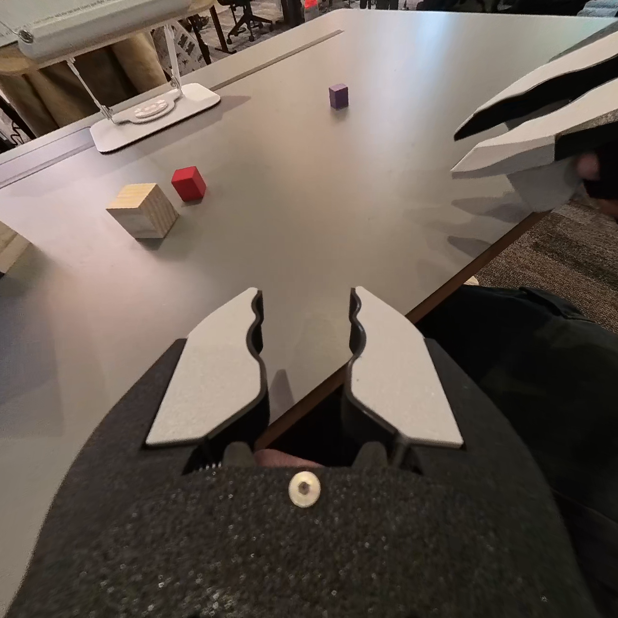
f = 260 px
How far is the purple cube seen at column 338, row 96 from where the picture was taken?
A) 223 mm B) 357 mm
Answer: B)
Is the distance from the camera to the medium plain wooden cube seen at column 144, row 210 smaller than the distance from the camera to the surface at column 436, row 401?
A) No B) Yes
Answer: A)
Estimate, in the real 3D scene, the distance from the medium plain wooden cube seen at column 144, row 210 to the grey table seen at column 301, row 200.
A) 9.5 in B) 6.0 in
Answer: B)
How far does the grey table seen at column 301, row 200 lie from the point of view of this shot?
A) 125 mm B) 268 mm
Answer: B)
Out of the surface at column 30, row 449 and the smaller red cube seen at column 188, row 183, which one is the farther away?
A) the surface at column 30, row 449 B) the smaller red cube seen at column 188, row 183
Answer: B)
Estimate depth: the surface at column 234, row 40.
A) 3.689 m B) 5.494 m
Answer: A)
